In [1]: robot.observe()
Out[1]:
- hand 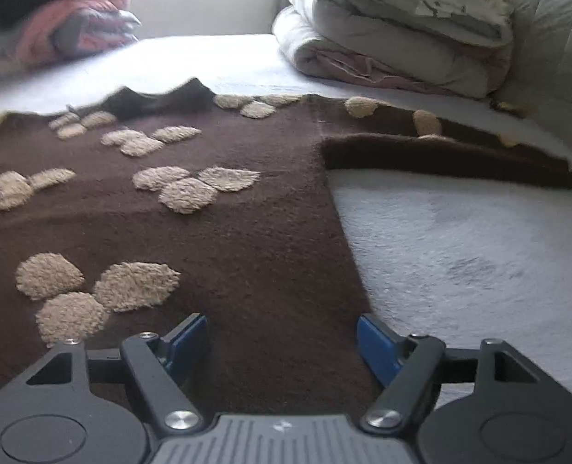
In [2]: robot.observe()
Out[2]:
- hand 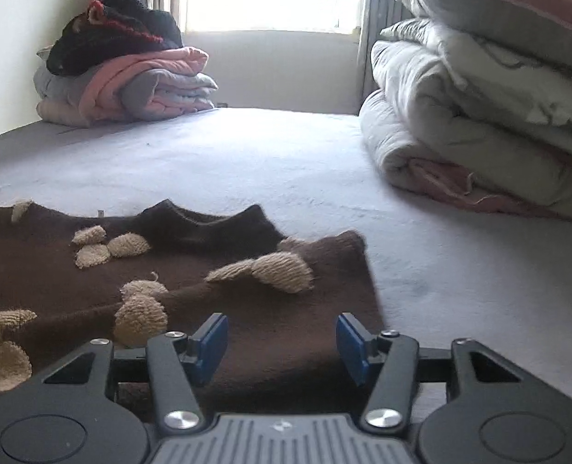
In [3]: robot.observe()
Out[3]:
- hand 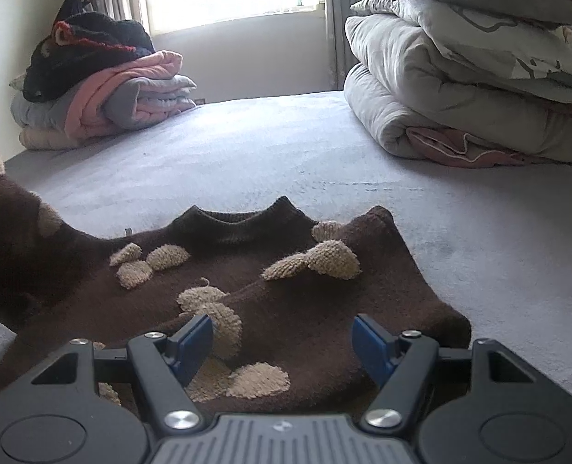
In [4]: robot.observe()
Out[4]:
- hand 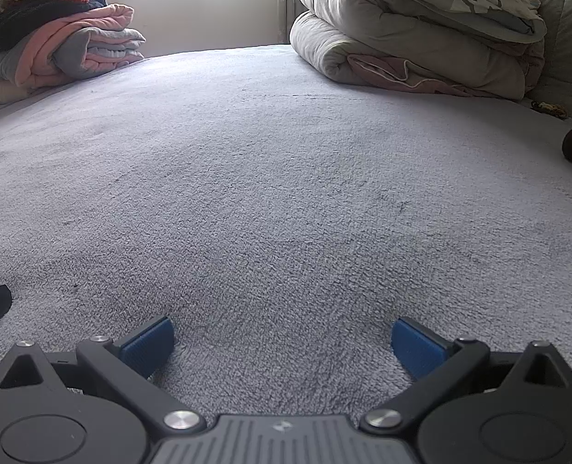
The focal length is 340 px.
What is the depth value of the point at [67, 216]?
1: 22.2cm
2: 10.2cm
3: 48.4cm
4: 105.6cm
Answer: 1
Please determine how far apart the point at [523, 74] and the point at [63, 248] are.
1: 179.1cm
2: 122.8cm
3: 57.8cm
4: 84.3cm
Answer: 4
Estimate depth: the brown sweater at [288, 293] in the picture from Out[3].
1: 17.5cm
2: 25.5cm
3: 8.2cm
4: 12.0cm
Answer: 2
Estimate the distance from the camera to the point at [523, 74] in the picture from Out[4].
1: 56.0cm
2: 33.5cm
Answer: 1
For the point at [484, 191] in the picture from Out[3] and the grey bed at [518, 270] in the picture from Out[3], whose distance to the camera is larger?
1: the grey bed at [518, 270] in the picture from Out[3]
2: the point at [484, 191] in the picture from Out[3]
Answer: 2
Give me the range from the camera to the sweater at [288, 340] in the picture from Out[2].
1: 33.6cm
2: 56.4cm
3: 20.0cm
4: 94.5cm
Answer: 3
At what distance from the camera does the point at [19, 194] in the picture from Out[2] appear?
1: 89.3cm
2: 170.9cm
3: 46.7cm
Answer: 3
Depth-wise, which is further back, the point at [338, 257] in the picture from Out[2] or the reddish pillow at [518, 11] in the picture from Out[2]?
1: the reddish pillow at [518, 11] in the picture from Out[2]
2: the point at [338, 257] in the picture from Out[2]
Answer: 1
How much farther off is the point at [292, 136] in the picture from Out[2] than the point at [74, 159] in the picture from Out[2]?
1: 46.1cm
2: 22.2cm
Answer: 2
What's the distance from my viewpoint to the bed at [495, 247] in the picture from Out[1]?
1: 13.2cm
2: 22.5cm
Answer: 2
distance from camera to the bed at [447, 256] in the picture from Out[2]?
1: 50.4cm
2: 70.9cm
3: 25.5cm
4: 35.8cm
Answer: 4
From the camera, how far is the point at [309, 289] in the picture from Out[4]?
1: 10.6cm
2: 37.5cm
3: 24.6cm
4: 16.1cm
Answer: 4
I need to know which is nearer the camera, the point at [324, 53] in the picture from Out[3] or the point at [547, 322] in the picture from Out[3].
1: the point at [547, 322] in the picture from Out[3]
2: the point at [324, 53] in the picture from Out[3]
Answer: 1
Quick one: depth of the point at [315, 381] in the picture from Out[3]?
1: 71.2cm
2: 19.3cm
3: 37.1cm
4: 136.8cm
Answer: 2
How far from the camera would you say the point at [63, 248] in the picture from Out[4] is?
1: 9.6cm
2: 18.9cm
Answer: 2
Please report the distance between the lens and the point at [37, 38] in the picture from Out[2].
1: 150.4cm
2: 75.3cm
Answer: 1
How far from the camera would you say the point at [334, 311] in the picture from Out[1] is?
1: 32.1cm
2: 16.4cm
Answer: 2
